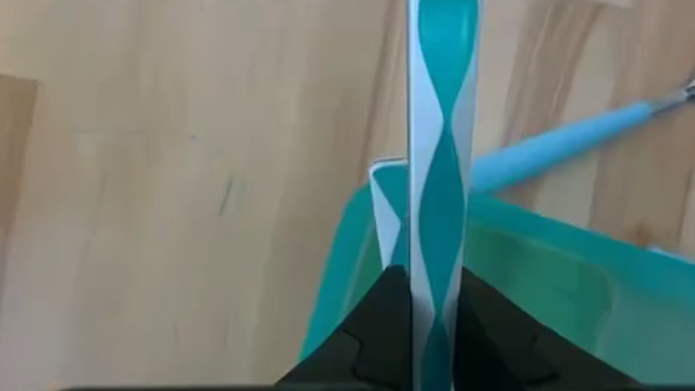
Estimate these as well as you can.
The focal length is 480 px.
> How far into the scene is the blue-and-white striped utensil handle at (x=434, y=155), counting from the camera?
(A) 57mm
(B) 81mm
B
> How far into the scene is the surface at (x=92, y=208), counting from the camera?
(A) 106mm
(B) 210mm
B
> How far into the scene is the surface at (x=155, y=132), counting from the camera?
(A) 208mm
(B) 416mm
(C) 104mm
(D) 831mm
A
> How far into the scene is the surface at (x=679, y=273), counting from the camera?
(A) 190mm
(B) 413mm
A
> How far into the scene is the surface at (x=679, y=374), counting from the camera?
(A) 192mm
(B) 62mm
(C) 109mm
A
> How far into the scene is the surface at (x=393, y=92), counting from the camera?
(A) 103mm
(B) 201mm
B
